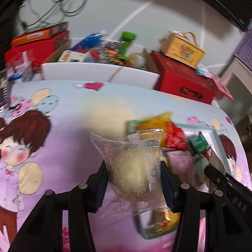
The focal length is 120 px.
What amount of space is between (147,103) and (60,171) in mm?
277

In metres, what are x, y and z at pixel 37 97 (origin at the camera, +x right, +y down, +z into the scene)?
(-0.246, -0.082, 0.255)

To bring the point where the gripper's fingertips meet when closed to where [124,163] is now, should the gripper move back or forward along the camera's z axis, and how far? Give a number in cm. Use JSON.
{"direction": "back", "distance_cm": 2.6}

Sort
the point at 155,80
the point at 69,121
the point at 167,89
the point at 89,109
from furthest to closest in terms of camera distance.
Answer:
the point at 167,89 > the point at 155,80 > the point at 89,109 > the point at 69,121

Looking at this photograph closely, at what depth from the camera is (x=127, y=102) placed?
1.031 ft

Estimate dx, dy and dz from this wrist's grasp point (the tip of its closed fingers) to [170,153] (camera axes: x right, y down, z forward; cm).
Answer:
(7.6, 0.8, 8.0)

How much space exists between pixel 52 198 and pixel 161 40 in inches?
28.73

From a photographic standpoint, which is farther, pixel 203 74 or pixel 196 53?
pixel 203 74

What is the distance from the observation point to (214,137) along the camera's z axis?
31.1 cm

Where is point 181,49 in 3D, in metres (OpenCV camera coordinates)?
(0.271, -0.389, 0.464)

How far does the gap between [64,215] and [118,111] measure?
0.829 ft

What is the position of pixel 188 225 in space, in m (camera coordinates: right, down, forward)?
(0.030, 0.049, 0.037)

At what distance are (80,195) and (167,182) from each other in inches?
2.51

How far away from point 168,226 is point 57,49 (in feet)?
2.172

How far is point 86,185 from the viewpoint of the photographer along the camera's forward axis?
0.242ft

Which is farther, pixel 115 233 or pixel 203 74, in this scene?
pixel 203 74

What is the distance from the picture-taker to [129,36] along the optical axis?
45.3 cm

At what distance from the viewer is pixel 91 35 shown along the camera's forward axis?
425mm

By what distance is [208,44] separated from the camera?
0.475 meters

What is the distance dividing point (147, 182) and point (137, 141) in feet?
0.135

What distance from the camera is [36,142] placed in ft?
0.636

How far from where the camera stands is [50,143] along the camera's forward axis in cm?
20.3

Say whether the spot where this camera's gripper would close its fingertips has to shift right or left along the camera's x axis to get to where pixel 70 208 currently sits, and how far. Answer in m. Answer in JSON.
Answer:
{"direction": "left", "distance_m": 0.040}

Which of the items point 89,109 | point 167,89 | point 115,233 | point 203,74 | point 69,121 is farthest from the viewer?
point 203,74

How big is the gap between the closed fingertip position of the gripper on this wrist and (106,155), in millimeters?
35

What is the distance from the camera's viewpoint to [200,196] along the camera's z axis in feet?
0.202

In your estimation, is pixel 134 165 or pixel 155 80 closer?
pixel 134 165
